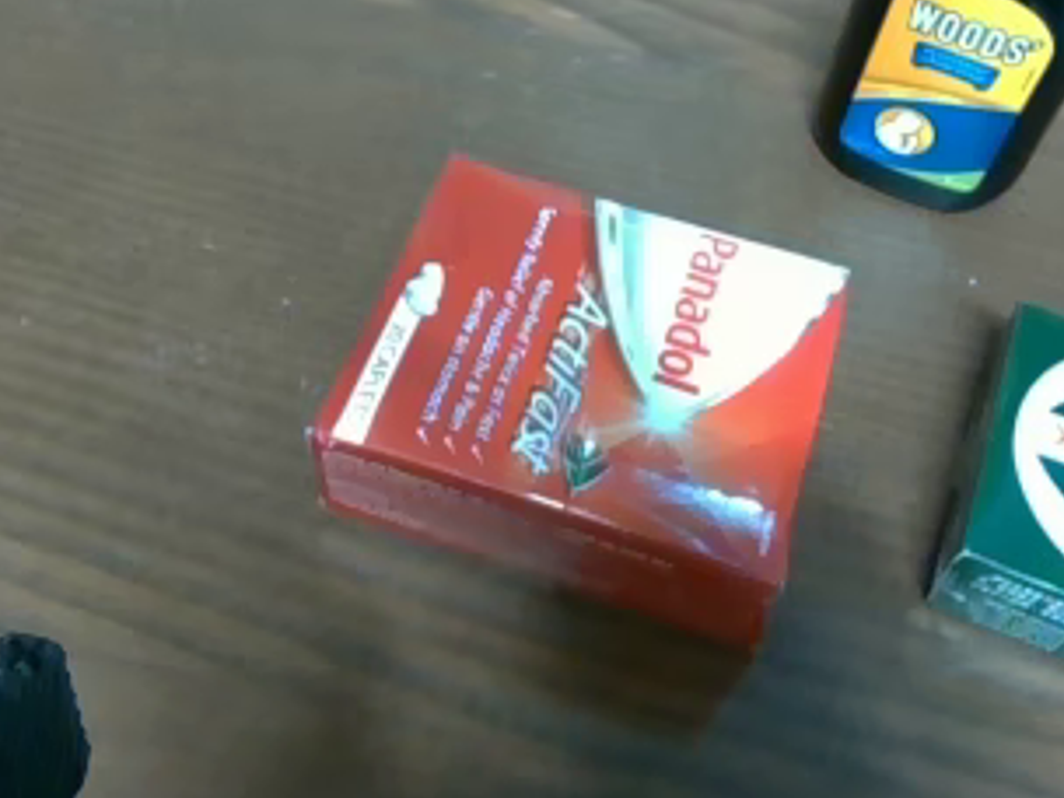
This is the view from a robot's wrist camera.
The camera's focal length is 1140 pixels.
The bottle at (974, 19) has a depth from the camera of 238 millimetres.
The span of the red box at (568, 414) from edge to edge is 83 millimetres.
